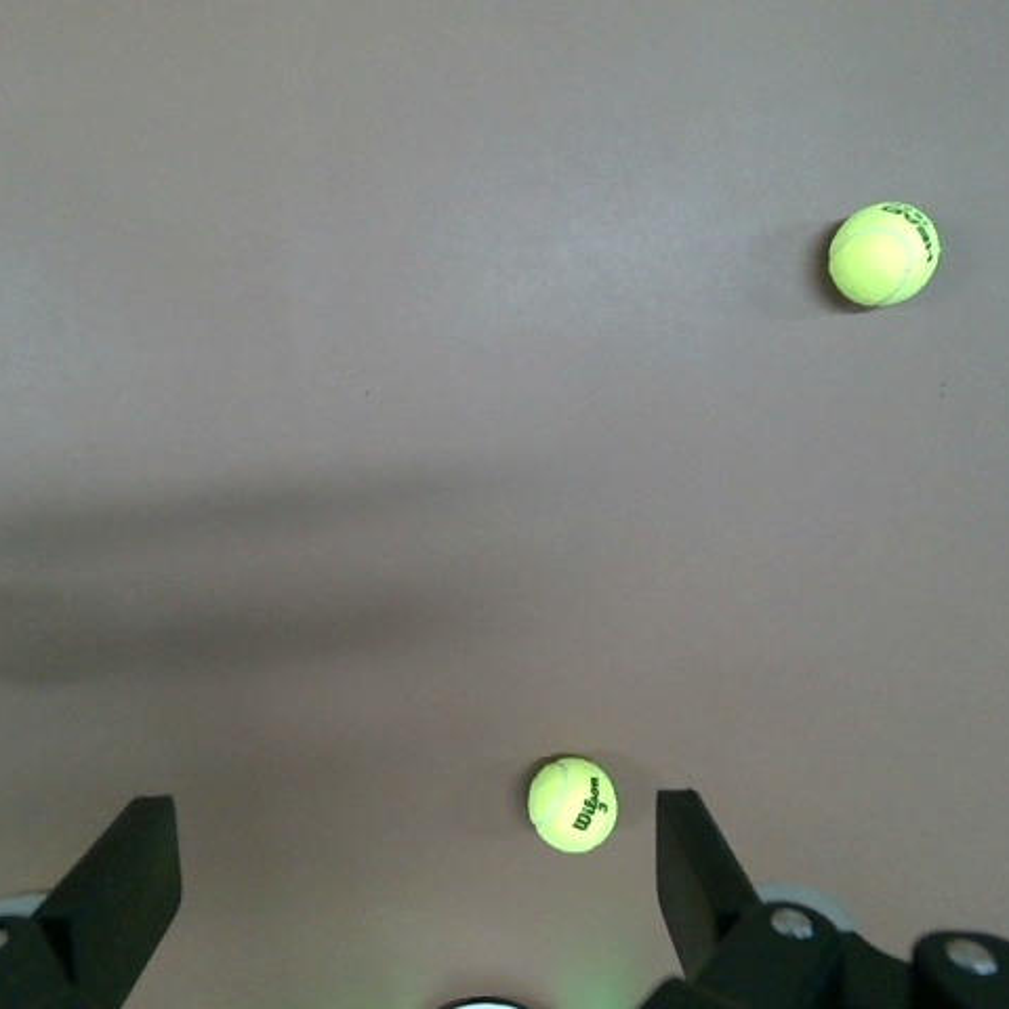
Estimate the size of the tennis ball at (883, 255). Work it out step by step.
Physical span ≈ 6.3 cm
Endpoints: (862, 211), (905, 298)
Span in the image = sqrt((905 - 862)^2 + (298 - 211)^2) = 97 px
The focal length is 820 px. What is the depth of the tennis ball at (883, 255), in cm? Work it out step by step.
Depth = focal length * physical span / span in the image = 820 * 6.3 / 97 = 53.3 cm
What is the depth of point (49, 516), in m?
0.625
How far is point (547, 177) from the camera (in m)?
0.568
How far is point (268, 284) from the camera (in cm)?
58.7
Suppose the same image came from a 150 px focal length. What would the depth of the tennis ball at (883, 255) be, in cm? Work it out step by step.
Depth = focal length * physical span / span in the image = 150 * 6.3 / 97 = 9.7 cm
